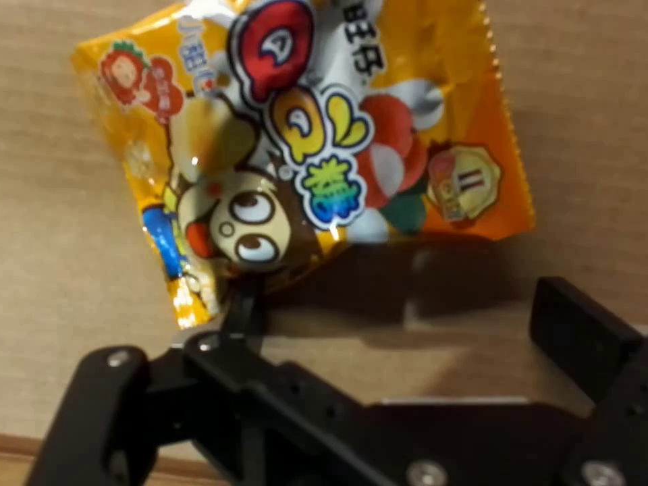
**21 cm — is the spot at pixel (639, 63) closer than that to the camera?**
Yes

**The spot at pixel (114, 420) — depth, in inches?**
3.4 in

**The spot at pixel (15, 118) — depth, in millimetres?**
153 mm

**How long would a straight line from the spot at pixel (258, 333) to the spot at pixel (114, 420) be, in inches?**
2.4 in

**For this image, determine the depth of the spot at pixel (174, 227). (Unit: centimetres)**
13.5 cm

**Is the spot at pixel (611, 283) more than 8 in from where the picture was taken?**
No

